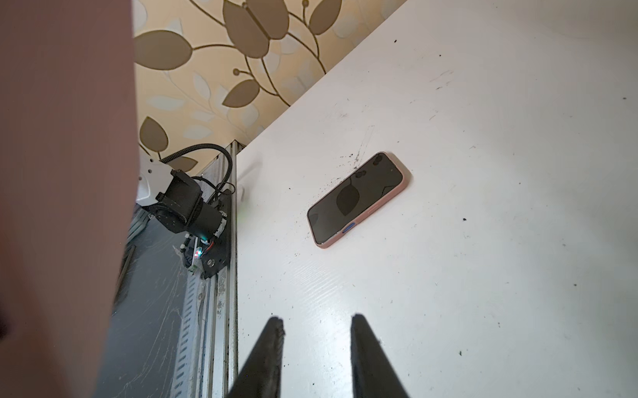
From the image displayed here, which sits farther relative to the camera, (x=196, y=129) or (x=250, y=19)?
(x=196, y=129)

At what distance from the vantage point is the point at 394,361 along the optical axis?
9.71 inches

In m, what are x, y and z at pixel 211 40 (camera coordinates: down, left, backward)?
(-0.357, 0.258, -0.597)

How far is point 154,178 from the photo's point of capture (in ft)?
1.41

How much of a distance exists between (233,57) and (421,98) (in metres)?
0.48

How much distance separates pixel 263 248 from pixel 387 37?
0.49m

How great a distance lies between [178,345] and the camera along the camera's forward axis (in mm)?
438

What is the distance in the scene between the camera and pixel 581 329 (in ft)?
0.62

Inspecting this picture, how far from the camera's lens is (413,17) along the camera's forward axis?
53.5cm

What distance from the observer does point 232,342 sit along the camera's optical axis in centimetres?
37.4

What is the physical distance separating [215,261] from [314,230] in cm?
22.3

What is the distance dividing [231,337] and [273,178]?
27.4cm

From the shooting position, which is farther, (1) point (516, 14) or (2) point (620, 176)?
(1) point (516, 14)

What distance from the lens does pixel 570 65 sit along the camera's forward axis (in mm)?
288

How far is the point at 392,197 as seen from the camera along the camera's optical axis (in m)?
0.34

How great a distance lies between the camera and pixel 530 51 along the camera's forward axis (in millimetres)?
326

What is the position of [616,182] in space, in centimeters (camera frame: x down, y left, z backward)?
(-1.3, -24.6, -21.7)

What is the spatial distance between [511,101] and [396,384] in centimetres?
35.5

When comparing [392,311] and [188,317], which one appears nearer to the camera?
[392,311]

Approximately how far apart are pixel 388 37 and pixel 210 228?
530 mm

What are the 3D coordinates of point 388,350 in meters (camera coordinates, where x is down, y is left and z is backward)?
(0.134, -0.065, -0.254)

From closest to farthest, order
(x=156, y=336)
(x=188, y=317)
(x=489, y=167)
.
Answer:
(x=489, y=167), (x=188, y=317), (x=156, y=336)

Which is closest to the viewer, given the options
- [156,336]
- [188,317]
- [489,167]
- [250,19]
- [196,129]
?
[489,167]
